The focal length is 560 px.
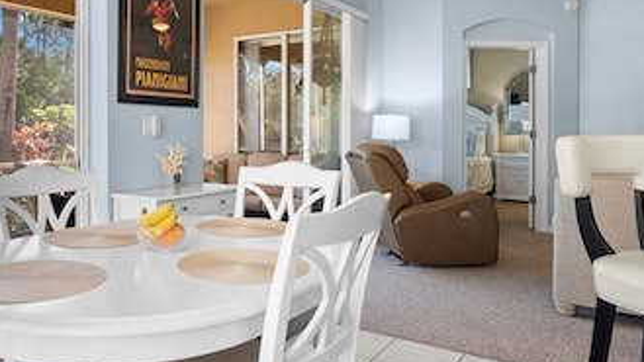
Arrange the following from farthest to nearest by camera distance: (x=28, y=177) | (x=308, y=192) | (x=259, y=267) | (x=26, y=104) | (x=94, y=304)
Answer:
(x=308, y=192) > (x=26, y=104) > (x=28, y=177) > (x=259, y=267) > (x=94, y=304)

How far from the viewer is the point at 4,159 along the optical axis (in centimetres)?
243

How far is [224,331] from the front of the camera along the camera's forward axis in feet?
3.71

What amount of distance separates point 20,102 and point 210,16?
5.07 meters

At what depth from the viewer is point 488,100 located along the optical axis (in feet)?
27.9

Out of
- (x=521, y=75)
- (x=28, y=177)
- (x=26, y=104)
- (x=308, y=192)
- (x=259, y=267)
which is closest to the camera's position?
(x=259, y=267)

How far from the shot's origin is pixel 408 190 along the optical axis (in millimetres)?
4530

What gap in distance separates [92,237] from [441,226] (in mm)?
3069

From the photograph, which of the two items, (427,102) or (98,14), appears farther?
(427,102)

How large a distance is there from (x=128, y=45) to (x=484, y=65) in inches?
262

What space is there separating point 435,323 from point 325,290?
2.18 m

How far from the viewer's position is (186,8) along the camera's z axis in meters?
3.28

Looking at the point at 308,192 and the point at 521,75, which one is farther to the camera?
the point at 521,75

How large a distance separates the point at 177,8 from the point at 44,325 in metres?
2.58

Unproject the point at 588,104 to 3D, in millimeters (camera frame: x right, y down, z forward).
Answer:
(2775, -853, 6571)

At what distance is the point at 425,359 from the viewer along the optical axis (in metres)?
2.84

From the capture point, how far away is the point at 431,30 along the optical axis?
6.20 meters

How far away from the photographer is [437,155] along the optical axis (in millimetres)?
6271

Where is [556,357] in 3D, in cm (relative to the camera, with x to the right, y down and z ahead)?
(106, 81, 296)

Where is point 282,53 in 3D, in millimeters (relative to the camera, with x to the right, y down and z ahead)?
(-505, -1598, 6895)

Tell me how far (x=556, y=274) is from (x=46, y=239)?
2.94 metres

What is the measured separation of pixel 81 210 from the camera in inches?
106

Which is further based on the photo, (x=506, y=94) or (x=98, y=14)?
(x=506, y=94)
